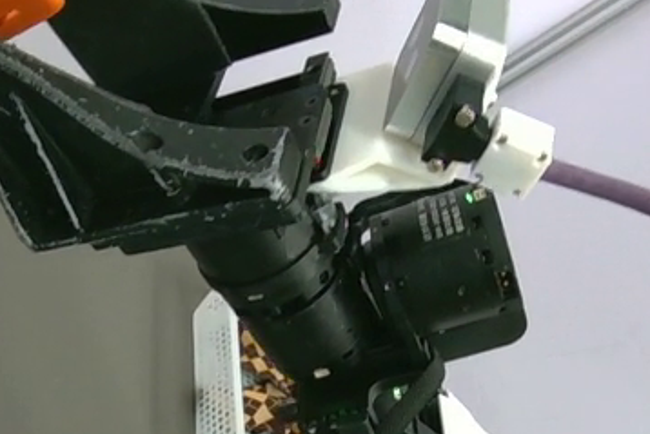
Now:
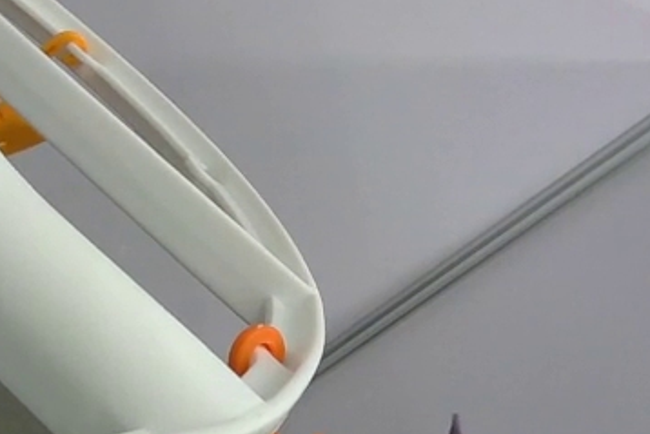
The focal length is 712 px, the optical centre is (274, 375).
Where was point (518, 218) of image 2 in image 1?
[563, 31]
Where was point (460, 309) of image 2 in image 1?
hidden
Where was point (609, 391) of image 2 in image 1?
[626, 218]
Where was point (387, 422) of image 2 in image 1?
hidden
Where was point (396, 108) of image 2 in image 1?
out of view
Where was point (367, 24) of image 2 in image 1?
out of view
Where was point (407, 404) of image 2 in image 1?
hidden
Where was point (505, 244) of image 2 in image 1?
[546, 59]
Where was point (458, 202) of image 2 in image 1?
hidden
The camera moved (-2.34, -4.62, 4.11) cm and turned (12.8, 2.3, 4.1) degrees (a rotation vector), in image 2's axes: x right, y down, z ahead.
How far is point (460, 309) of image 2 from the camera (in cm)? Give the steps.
In image 1: hidden, so can't triangulate
Depth by eye ≈ 107.2 cm
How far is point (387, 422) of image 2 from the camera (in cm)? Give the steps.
In image 1: hidden, so can't triangulate
Depth by eye ≈ 107.6 cm
